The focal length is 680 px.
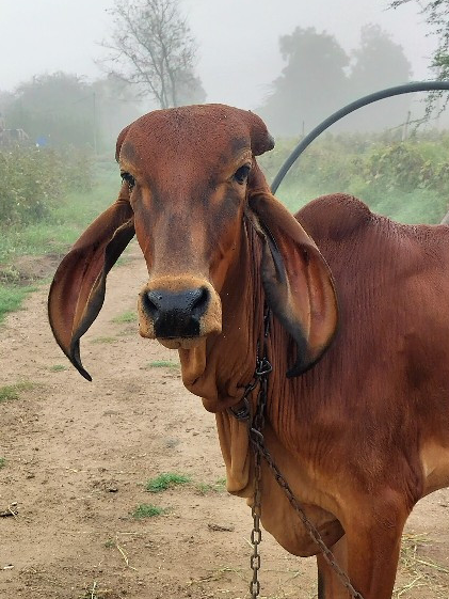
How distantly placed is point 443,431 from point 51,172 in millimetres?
19976

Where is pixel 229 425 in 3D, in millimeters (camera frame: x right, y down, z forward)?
(19, 444, 2376)

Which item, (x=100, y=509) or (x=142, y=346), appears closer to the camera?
(x=100, y=509)

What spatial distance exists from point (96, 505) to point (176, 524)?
0.58 metres

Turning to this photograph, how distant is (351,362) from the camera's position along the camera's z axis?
84.7 inches

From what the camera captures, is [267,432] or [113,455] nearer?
[267,432]

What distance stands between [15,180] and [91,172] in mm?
13004

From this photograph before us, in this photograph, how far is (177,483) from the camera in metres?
4.60

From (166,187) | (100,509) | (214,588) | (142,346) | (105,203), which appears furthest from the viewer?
(105,203)

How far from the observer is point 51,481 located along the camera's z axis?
4.60m

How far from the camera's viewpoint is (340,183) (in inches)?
807

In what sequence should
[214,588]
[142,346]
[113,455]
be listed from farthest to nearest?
1. [142,346]
2. [113,455]
3. [214,588]

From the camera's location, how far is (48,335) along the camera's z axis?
314 inches

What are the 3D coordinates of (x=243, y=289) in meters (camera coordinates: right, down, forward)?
(0.06, -0.03, 2.17)

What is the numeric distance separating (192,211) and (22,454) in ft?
12.2

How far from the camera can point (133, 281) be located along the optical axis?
439 inches

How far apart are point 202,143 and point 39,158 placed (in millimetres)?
20542

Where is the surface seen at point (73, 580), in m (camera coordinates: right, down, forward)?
(-0.81, 1.50, 3.54)

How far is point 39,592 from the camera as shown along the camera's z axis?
3.43 m

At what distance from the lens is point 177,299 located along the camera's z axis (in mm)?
1622

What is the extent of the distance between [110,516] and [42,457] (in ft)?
3.27

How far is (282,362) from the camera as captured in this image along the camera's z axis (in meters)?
2.28
